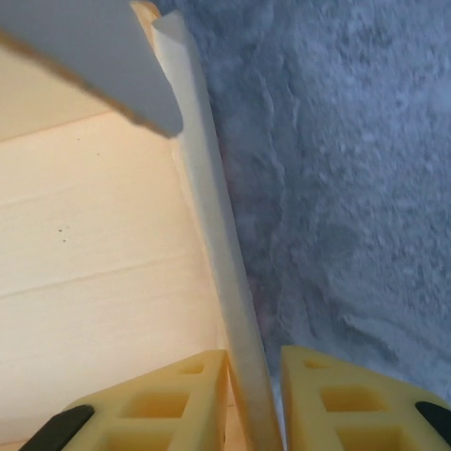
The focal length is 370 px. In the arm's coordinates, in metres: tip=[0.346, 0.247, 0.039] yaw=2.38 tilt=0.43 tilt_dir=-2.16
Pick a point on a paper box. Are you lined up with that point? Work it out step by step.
Paper box: pixel (70, 244)
Spot straight below the gripper: (254, 364)
Offset right in the image ≈ -0.061 m
Offset up in the image ≈ 0.030 m
Image right, in the arm's axes = (cos(yaw), sin(yaw)) = (cos(2.38), sin(2.38)) = (-0.724, 0.690)
Image up, in the arm's axes = (-sin(yaw), cos(yaw)) = (-0.690, -0.724)
Move = offset right * image right + offset up * image up = -0.061 * (-0.724, 0.690) + 0.030 * (-0.690, -0.724) = (0.023, -0.064) m
Target = tip + move = (0.346, 0.247) + (0.023, -0.064) = (0.369, 0.183) m
Length of the move = sqrt(0.023^2 + (-0.064)^2) = 0.068 m
Lined up (within 0.02 m)? 0.068 >= 0.02, so no
